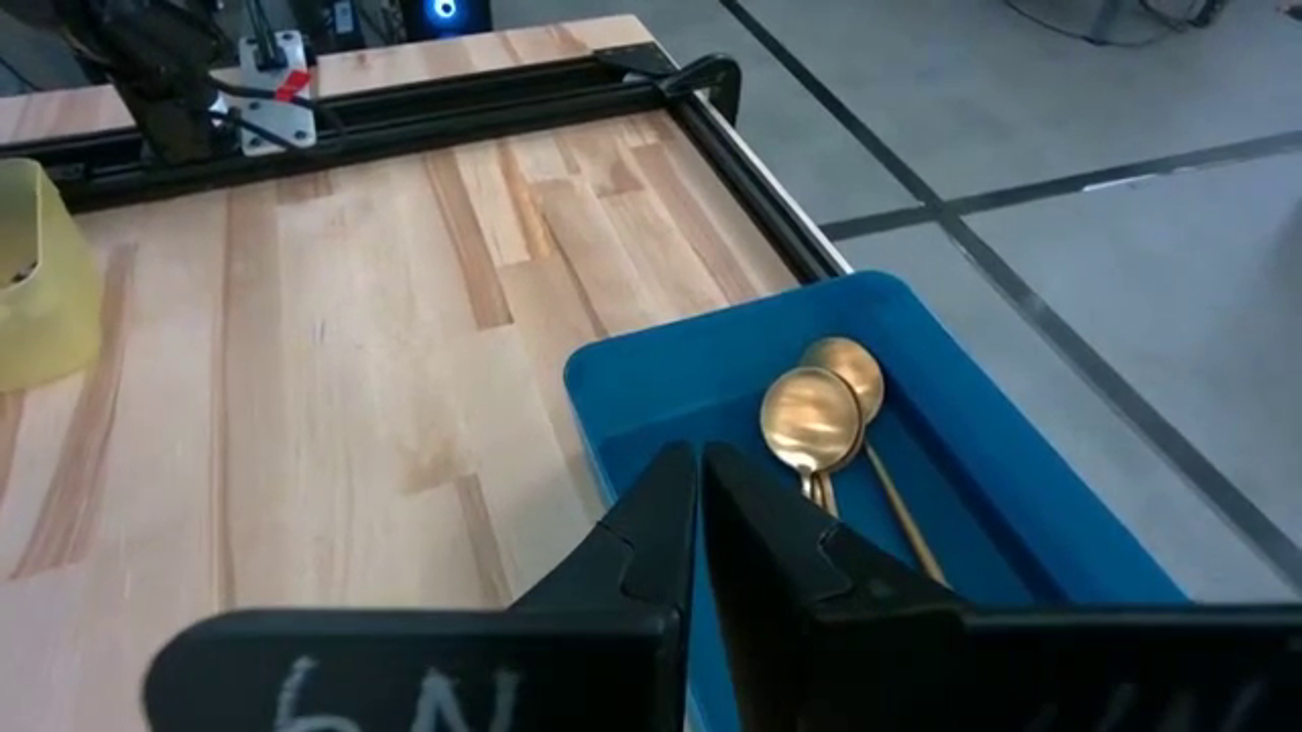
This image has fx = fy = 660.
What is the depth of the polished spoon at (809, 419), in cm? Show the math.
Physical size ~ 5.2 cm
Edge pixels: (789, 466), (831, 373)
Size in pixels = sqrt((831 - 789)**2 + (466 - 373)**2) = 102 px
Depth = focal length * physical size / size in pixels = 660 * 5.2 / 102 = 33.6 cm
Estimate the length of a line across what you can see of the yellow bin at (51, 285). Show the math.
Physical size ~ 11.7 cm
Edge pixels: (50, 181), (50, 379)
Size in pixels = 379 - 181 = 198 px
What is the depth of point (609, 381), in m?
0.324
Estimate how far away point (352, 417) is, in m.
0.357
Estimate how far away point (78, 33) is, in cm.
37.9
